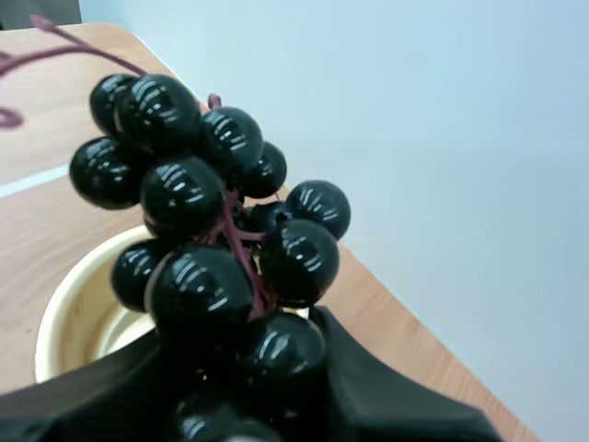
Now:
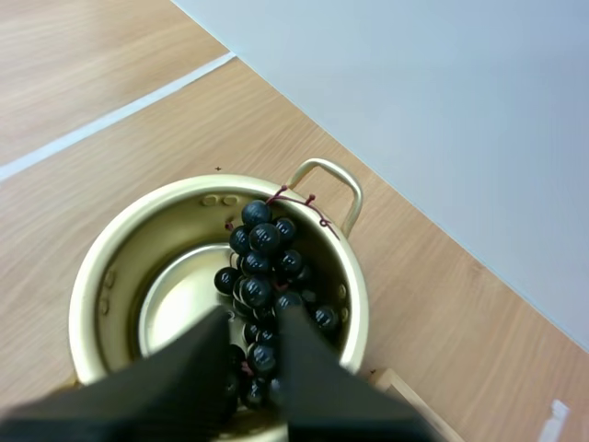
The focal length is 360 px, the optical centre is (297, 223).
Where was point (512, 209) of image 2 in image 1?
[442, 272]
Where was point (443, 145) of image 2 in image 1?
[388, 213]
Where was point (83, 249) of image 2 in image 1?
[51, 277]
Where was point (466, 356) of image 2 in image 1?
hidden
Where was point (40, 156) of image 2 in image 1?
[20, 186]
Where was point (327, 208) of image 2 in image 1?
hidden
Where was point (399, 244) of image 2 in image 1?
[348, 298]
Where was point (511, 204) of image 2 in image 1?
[442, 268]
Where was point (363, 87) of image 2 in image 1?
[325, 159]
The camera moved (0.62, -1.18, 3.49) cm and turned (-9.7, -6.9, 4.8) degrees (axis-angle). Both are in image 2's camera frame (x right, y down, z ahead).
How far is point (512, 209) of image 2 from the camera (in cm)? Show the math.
Same point in image 1: (442, 272)
Lens distortion: small
With the camera's turn undone = (442, 272) rotated by (9.7, 6.9, -4.8) degrees = (495, 197)
Shift in x = 495 - 512 = -17 px
Pixels from centre = 495 - 297 = 198 px
Depth = (focal length · move right - pixels from centre · move ahead) / shift = (360 · 0.62 - 198 · 3.49) / (-17) = (223.2 - 691.02) / (-17) = -467.82 / (-17) = 27.5 cm
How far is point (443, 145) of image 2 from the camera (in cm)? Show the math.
Same point in image 1: (388, 213)
Lens distortion: small
With the camera's turn undone = (388, 213) rotated by (9.7, 6.9, -4.8) degrees = (435, 139)
Shift in x = 435 - 443 = -8 px, too small to triangulate
Estimated depth ≈ 29.0 cm
